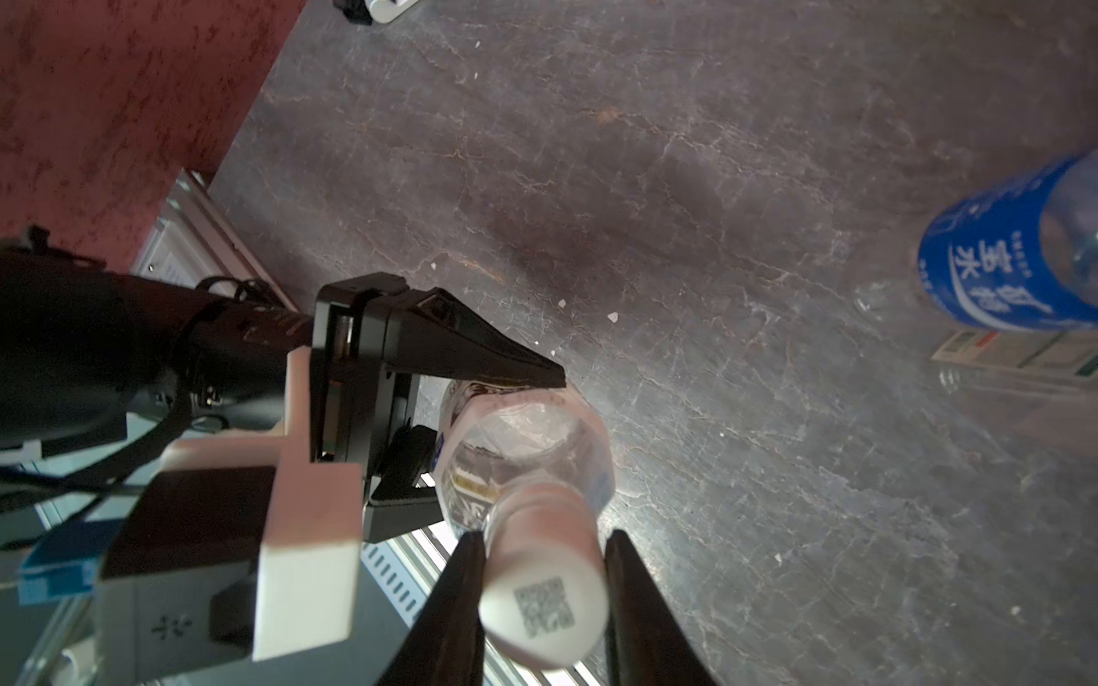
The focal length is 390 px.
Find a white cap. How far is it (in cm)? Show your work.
Location: (543, 598)
Opposite edges: (484, 575), (604, 575)
Apparent size = 604 − 484 = 120 px
Physical size ≈ 2.6 cm
Distance from the camera = focal length × physical size / apparent size = 390 × 2.6 / 120 = 8.4 cm
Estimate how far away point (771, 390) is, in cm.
30.4
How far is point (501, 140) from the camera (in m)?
0.38
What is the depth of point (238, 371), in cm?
15.9
